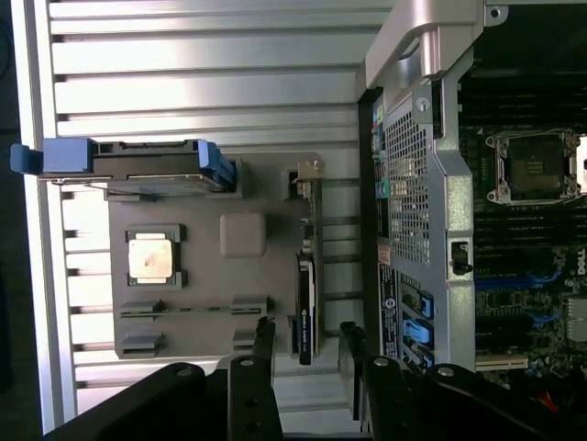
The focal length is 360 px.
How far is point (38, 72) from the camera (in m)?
0.370
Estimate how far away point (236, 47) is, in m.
0.371
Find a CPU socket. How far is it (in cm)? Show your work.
Location: (535, 161)
Opposite edges: (495, 168), (577, 166)
Span in pixels = √((577 - 495)² + (168 - 166)²) = 82 px
Physical span ≈ 8.2 cm
Distance from the camera = focal length × physical span / span in pixels = 360 × 8.2 / 82 = 36.0 cm
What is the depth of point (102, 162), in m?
0.218
